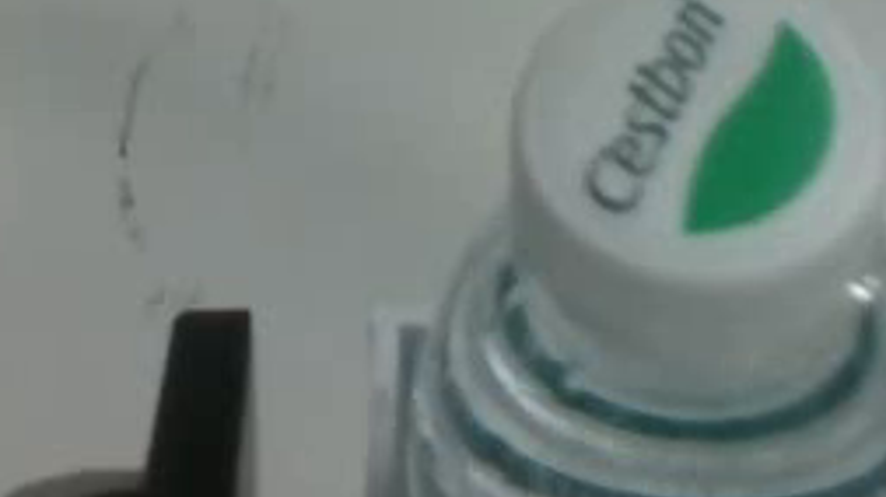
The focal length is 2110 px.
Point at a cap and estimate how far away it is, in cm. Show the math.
Position in the image: (698, 117)
Edge pixels: (516, 180), (880, 180)
Size in pixels = 880 - 516 = 364 px
True size ≈ 3.0 cm
Distance = focal length · true size / size in pixels = 2110 · 3.0 / 364 = 17.4 cm
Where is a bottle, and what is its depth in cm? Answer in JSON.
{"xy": [677, 477], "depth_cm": 20.7}
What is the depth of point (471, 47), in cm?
41.2
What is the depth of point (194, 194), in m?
0.40
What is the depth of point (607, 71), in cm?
18.3
